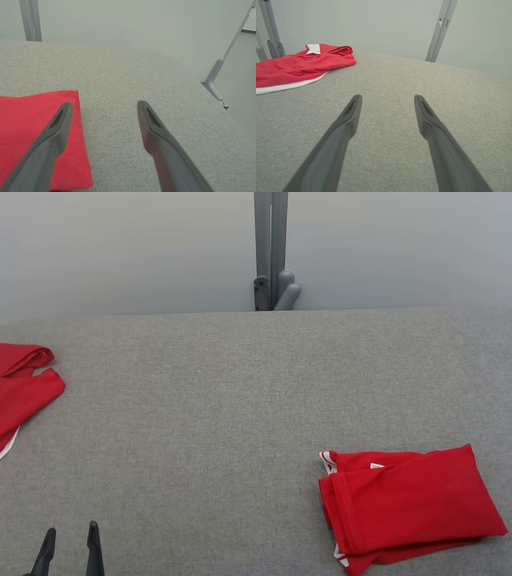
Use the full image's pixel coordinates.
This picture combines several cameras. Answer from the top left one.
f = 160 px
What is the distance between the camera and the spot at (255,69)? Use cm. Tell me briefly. That's 196.3 cm.
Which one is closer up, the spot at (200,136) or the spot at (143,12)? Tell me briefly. The spot at (200,136) is closest.
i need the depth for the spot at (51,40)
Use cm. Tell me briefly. 72.9 cm from the camera.
